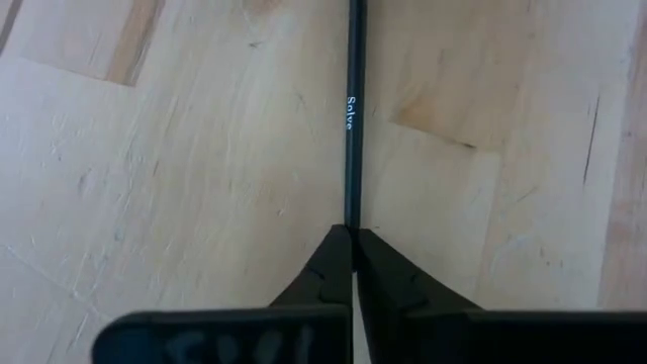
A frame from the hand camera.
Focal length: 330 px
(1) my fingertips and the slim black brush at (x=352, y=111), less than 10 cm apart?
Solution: Yep
